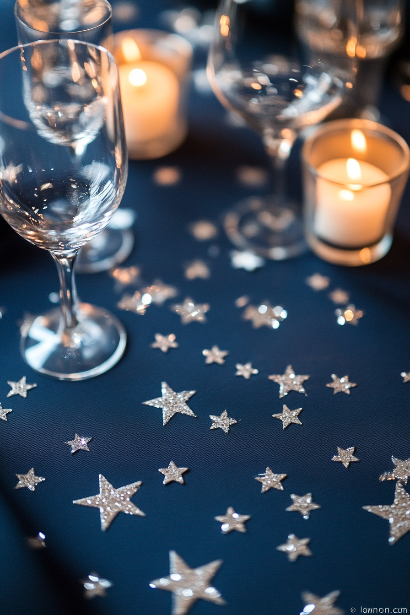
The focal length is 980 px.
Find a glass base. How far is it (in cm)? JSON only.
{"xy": [74, 345], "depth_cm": 54.9}
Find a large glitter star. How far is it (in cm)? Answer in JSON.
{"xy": [112, 501], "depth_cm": 48.2}
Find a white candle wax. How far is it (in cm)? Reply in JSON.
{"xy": [351, 203], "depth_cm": 57.9}
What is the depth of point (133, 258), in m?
0.597
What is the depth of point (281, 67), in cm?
58.4
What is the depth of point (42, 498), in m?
0.482
